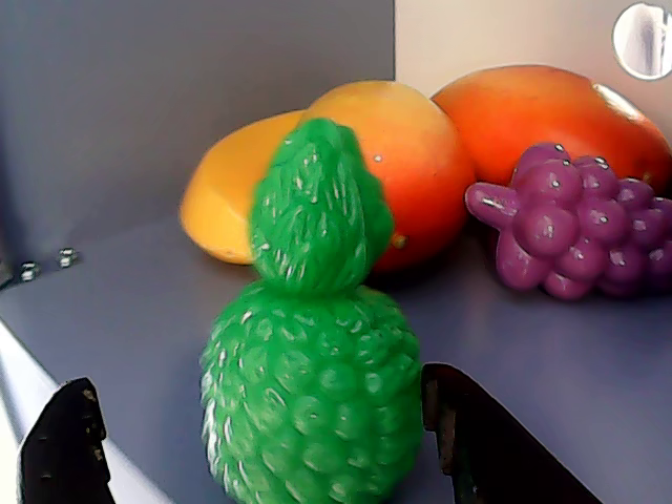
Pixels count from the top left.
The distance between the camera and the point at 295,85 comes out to 12.1 inches.
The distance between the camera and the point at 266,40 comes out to 11.4 inches.
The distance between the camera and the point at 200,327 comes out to 7.9 inches.
